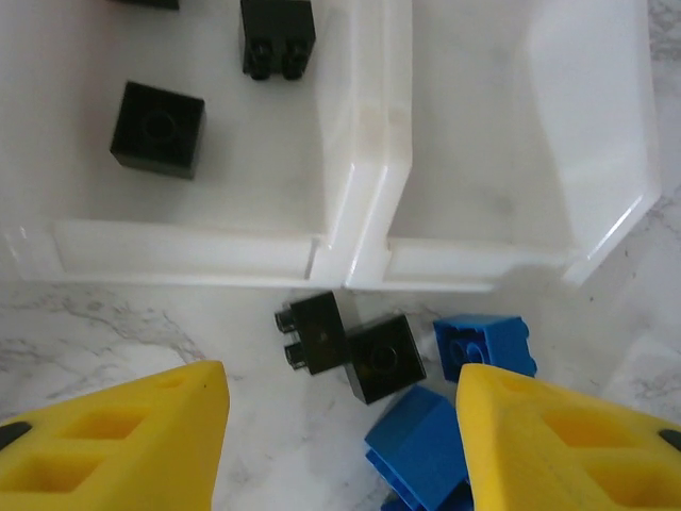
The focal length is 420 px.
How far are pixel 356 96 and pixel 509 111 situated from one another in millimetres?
147

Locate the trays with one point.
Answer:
[362,192]

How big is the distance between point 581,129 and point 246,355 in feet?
0.627

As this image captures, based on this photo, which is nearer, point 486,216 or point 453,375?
point 453,375

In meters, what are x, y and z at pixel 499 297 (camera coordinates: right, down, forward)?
(0.090, 0.025, 0.232)

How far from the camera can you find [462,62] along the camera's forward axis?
0.241 meters

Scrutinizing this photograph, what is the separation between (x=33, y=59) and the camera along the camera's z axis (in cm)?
13.1

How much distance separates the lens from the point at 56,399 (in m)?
0.175

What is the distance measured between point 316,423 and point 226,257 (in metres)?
0.096

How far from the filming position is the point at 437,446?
0.593ft

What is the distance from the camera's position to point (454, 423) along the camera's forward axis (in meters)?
0.184

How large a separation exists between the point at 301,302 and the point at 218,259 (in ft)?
0.126

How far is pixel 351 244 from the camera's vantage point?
0.161 metres

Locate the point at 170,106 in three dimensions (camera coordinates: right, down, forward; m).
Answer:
(-0.071, -0.062, 0.174)

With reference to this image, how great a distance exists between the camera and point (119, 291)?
18.6cm

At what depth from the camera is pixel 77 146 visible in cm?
16.9

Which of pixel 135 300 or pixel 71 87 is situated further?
pixel 135 300

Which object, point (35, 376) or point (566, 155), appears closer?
point (35, 376)
